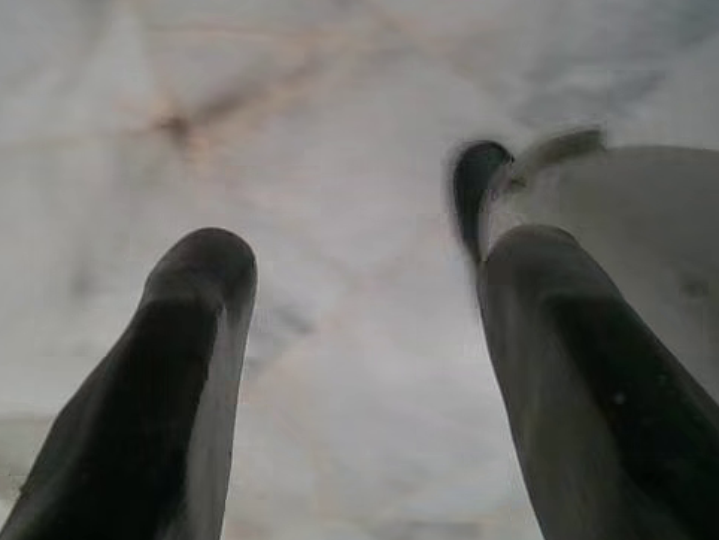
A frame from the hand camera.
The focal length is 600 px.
distance camera to the marble floor seen at (293, 73): 22.7 inches.
straight-line distance the marble floor seen at (293, 73) to point (336, 375): 12.6 inches.
point (242, 133) observed depth: 23.5 inches.
point (336, 375) z-depth: 25.7 inches.
